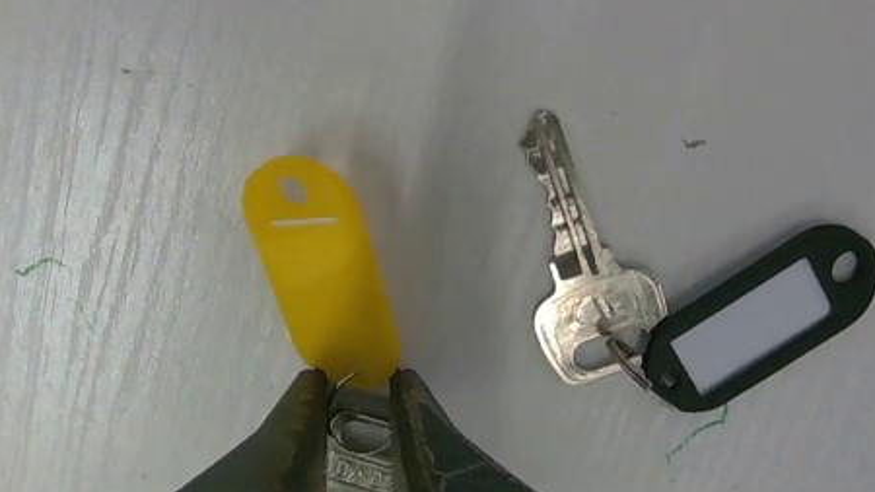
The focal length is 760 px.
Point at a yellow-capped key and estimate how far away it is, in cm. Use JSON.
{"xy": [302, 212], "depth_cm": 13.7}
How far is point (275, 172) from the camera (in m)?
0.14
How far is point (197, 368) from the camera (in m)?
0.15
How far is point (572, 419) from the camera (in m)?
0.15
